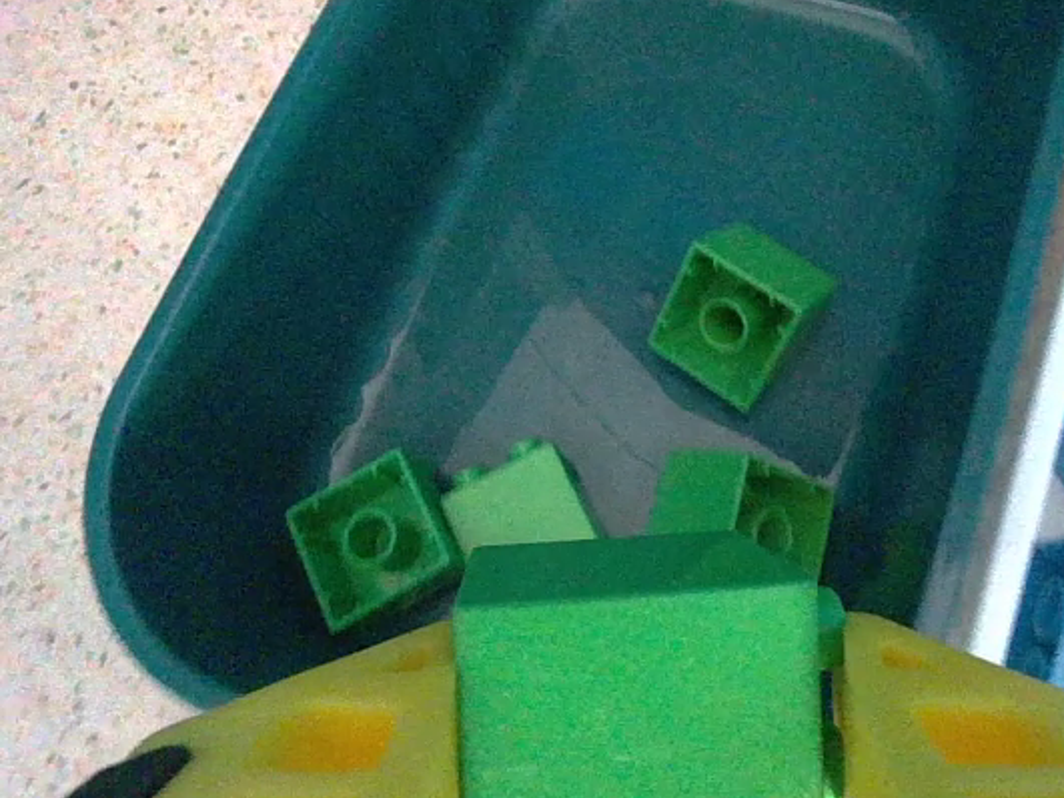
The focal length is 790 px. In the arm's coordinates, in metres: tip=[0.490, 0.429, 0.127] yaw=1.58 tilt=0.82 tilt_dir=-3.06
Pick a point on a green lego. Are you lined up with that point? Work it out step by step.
Green lego: at (742, 301)
Spot straight below the gripper: (655, 662)
Offset right in the image ≈ 0.016 m
Offset up in the image ≈ 0.083 m
Image right, in the arm's axes = (cos(yaw), sin(yaw)) = (cos(1.58), sin(1.58)) = (-0.009, 1.000)
Image up, in the arm's axes = (-sin(yaw), cos(yaw)) = (-1.000, -0.009)
Move = offset right · image right + offset up · image up = 0.016 · (-0.009, 1.000) + 0.083 · (-1.000, -0.009) = (-0.083, 0.015) m
Goal = tip + move = (0.490, 0.429) + (-0.083, 0.015) = (0.407, 0.444) m
Length of the move = √((-0.083)² + 0.015²) = 0.084 m
Lined up (within 0.02 m)? 0.084 ≥ 0.02, so no
